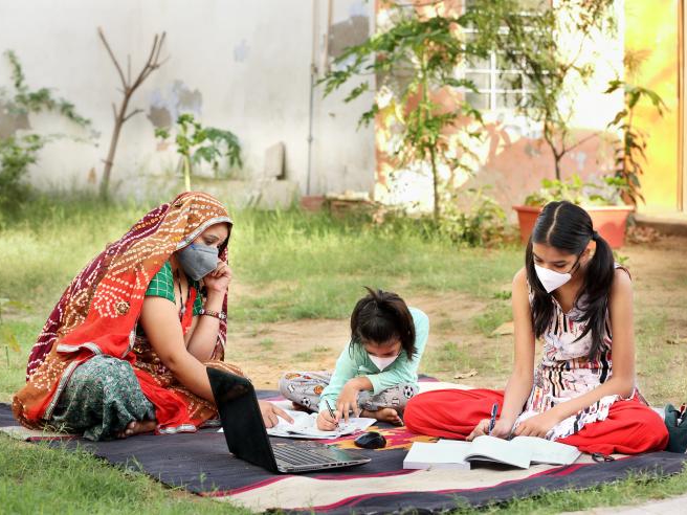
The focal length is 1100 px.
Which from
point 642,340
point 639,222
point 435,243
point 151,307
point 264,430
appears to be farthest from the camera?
point 639,222

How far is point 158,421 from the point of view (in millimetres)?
4517

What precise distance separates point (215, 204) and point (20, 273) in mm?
4511

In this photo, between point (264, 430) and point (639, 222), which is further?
point (639, 222)

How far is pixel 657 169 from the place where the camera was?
1304cm

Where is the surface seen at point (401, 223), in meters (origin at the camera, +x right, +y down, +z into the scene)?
(0.55, -0.32, 10.39)

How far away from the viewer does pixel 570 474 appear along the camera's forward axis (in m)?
3.60

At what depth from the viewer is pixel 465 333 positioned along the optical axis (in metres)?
7.15

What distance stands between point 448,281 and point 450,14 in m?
3.55

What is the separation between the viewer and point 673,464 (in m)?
3.66

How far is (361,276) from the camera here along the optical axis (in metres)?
8.83

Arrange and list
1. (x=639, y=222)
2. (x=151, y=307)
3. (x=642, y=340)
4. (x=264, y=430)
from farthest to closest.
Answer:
1. (x=639, y=222)
2. (x=642, y=340)
3. (x=151, y=307)
4. (x=264, y=430)

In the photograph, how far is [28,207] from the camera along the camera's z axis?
12038mm

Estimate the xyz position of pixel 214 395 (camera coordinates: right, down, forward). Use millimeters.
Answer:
(-471, 501, 4024)

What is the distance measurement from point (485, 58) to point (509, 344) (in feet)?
13.6

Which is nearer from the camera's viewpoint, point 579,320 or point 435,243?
point 579,320

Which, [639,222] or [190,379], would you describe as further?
[639,222]

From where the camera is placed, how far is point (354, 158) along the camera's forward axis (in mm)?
11344

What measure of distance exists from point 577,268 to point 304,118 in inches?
324

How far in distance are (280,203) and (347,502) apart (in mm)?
9033

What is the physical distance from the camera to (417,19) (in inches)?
399

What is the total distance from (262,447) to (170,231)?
1169 millimetres

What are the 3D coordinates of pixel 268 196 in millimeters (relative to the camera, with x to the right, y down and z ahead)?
(-833, -682, 12298)
